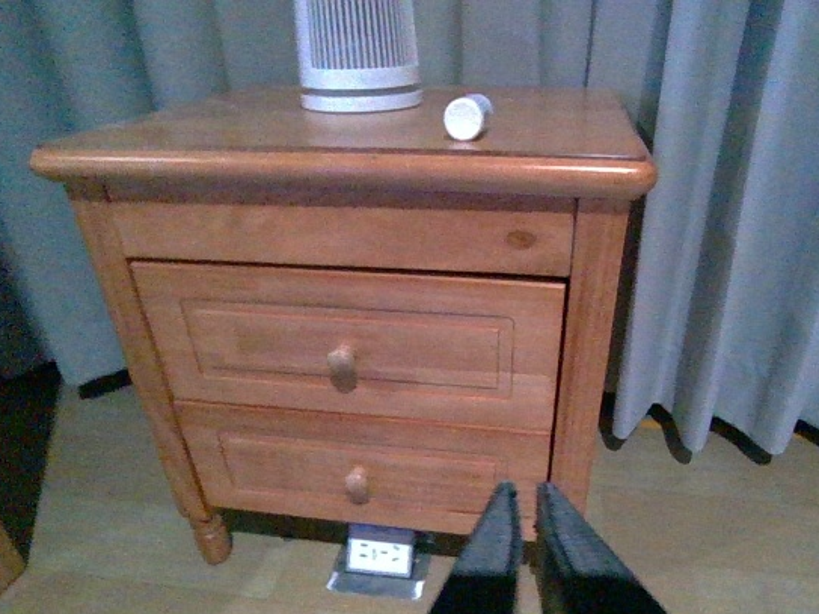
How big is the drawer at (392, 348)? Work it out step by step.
Real span ≈ 37.9 cm
Opposite edges: (153, 335), (557, 357)
Apparent span = √((557 - 153)² + (357 - 335)²) = 405 px
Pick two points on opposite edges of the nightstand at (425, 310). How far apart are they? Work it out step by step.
Real span ≈ 45.9 cm
Opposite edges: (119, 335), (614, 296)
Apparent span = √((614 - 119)² + (335 - 296)²) = 497 px
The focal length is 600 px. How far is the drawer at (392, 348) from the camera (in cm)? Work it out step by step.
Depth = focal length × real span / apparent span = 600 × 37.9 / 405 = 56.1 cm
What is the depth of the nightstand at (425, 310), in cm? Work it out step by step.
Depth = focal length × real span / apparent span = 600 × 45.9 / 497 = 55.4 cm
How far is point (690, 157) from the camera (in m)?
0.742
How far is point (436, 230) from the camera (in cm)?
47.0
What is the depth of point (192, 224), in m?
0.499
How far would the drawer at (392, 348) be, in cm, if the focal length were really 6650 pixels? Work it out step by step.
Depth = focal length × real span / apparent span = 6650 × 37.9 / 405 = 622.3 cm
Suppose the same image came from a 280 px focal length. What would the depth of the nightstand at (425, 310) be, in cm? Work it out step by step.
Depth = focal length × real span / apparent span = 280 × 45.9 / 497 = 25.9 cm
